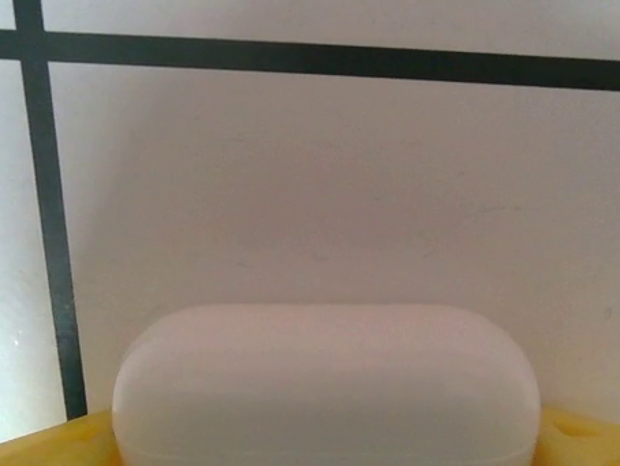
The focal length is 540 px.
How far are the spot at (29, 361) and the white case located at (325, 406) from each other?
approx 5.4 cm
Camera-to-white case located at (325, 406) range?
It's roughly 6.9 cm from the lens.
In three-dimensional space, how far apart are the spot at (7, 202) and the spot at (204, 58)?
Best guess: 3.8 cm.
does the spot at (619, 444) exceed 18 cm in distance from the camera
no
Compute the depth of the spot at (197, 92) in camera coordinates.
7.4 cm, roughly.
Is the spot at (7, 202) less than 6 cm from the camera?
no
